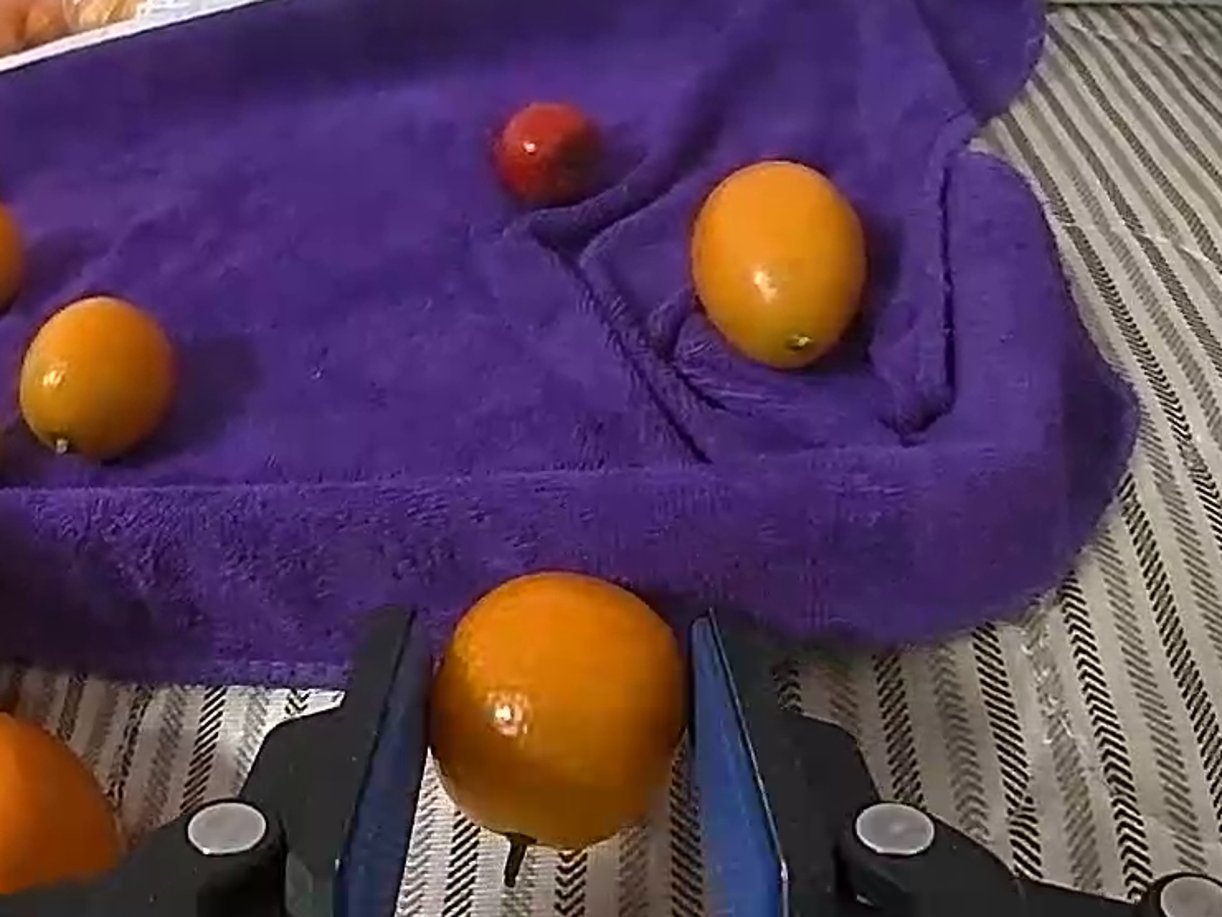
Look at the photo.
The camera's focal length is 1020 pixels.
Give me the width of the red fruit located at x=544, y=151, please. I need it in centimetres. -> 2.5 centimetres
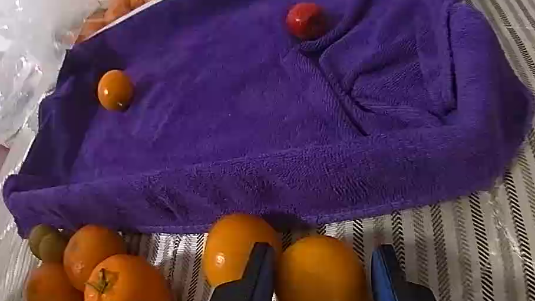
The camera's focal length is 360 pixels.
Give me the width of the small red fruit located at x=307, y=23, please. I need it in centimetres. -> 2.4 centimetres
